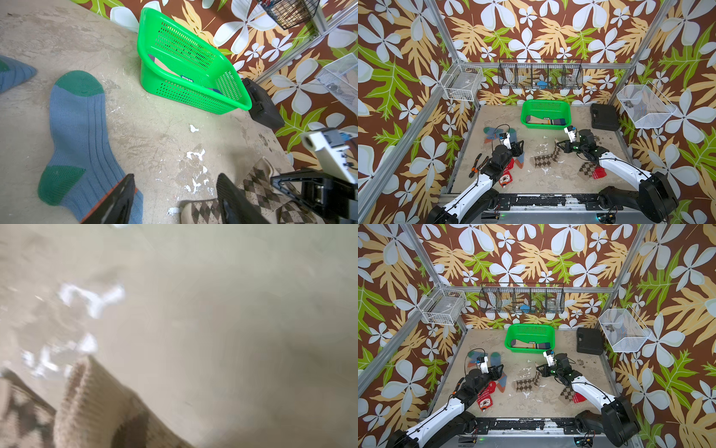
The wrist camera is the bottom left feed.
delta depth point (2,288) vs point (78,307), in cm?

3.6

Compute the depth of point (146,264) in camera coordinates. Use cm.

20.5

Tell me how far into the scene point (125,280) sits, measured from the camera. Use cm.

20.7

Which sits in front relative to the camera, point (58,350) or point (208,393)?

point (208,393)

